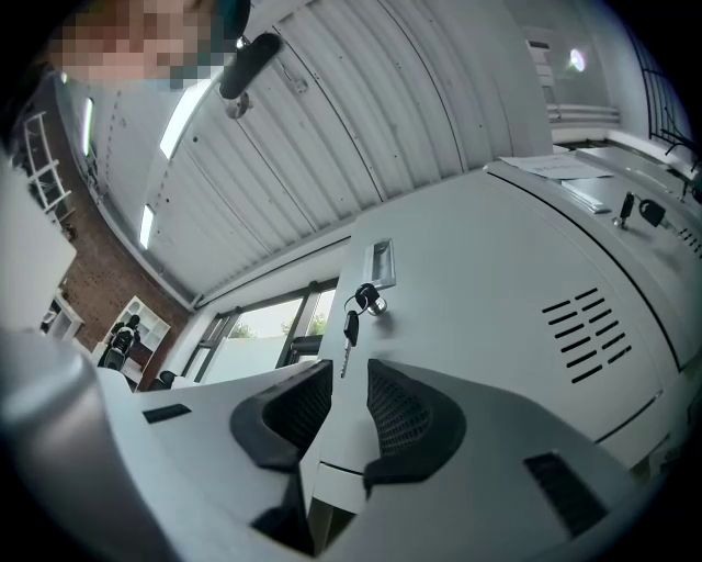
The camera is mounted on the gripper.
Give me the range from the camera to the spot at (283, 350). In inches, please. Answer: 47.2 inches
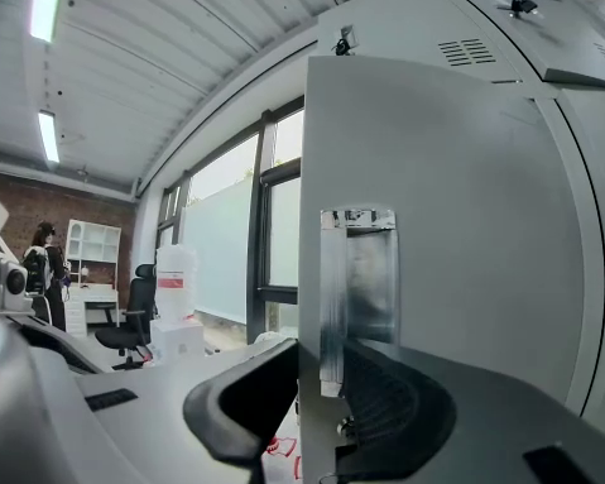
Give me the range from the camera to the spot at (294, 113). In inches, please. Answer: 57.9 inches
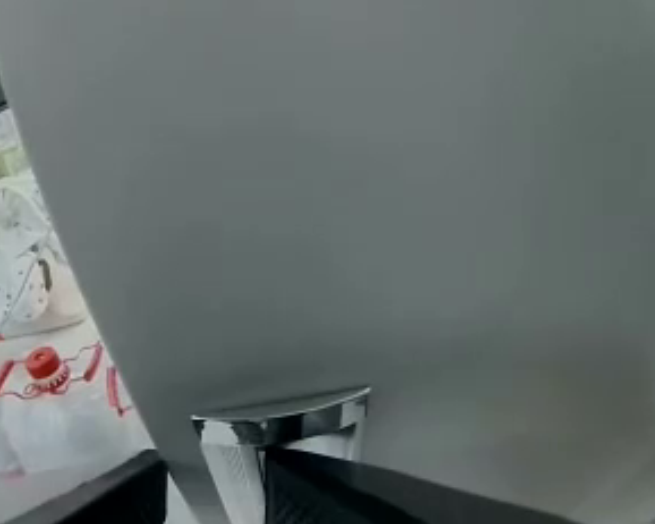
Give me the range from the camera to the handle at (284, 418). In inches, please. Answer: 3.4 inches
